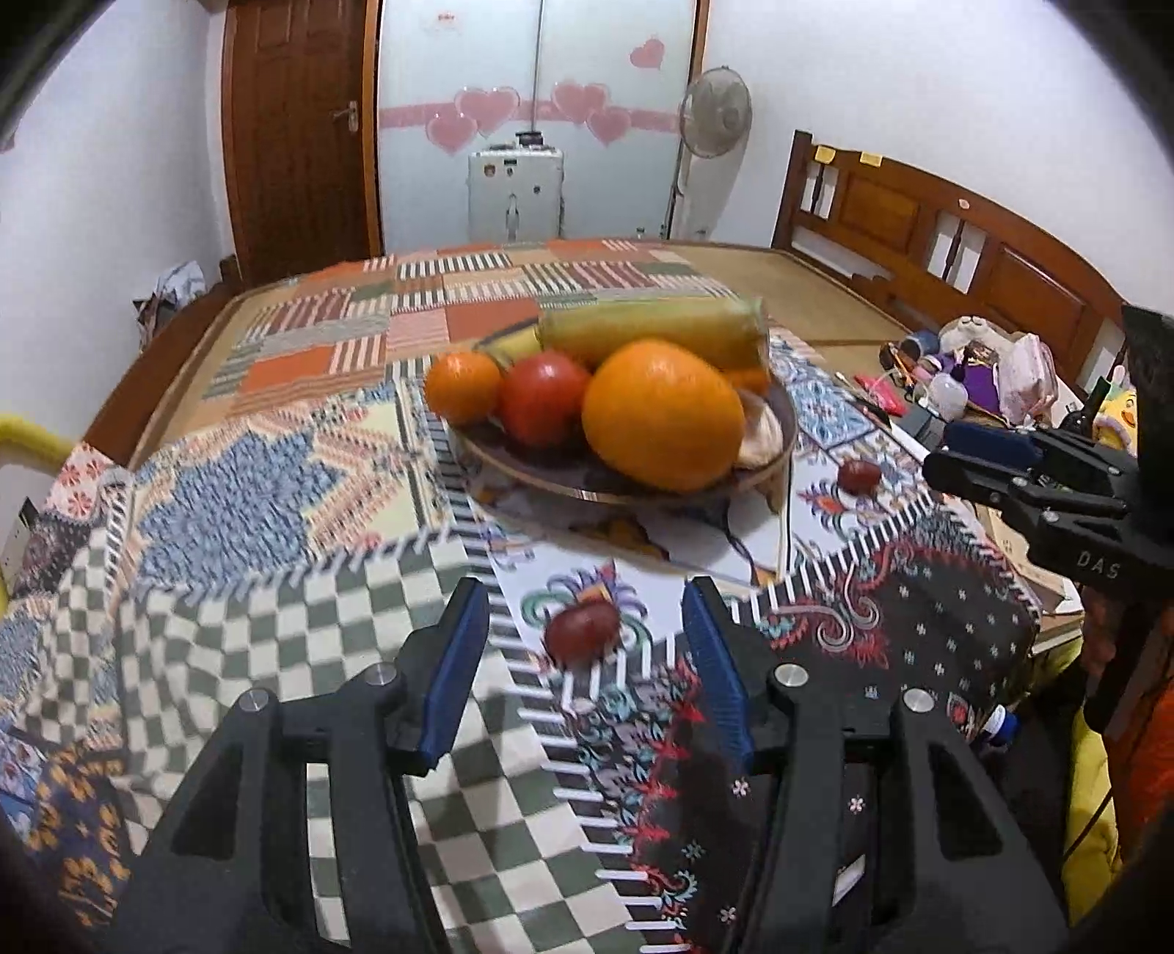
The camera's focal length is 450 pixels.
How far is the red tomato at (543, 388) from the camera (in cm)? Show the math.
Physical size ~ 4.4 cm
Opposite edges: (528, 446), (553, 352)
Size in the image = sqrt((553 - 528)**2 + (446 - 352)**2) = 97 px
Distance = focal length * physical size / size in the image = 450 * 4.4 / 97 = 20.4 cm
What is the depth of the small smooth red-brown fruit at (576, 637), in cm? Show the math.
Physical size ~ 2.9 cm
Opposite edges: (547, 654), (619, 613)
Size in the image = sqrt((619 - 547)**2 + (654 - 613)**2) = 83 px
Distance = focal length * physical size / size in the image = 450 * 2.9 / 83 = 15.7 cm
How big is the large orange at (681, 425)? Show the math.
Physical size ~ 6.3 cm
Opposite edges: (592, 381), (737, 453)
Size in the image = sqrt((737 - 592)**2 + (453 - 381)**2) = 162 px
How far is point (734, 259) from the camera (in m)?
1.285
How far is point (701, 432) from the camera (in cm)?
15.8
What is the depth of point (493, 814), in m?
0.106
